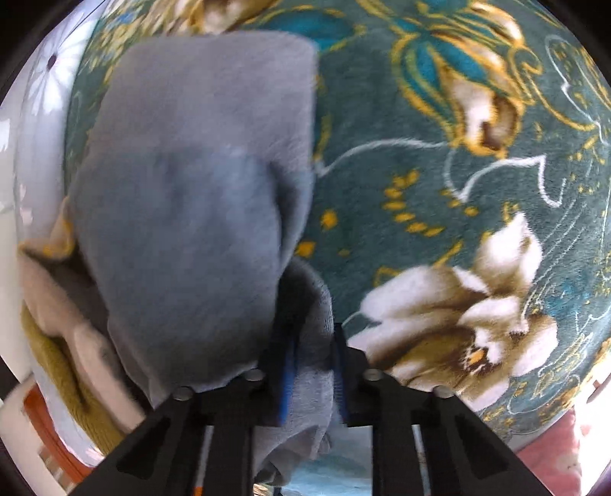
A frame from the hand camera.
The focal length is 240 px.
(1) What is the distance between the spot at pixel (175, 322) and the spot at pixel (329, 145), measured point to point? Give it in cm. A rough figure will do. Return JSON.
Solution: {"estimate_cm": 12}
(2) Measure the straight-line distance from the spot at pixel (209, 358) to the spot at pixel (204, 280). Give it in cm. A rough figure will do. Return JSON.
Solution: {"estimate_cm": 4}
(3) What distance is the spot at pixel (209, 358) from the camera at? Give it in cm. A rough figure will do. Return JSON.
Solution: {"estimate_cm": 11}
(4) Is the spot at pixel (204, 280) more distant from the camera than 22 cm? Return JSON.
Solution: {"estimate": false}
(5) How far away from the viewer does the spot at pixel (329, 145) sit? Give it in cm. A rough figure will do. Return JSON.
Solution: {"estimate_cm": 10}
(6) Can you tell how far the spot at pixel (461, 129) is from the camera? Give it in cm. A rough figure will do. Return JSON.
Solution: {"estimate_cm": 8}
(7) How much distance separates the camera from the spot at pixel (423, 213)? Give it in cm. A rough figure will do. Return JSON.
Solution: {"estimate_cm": 11}
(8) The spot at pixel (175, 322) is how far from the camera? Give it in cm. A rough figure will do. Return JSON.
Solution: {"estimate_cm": 10}
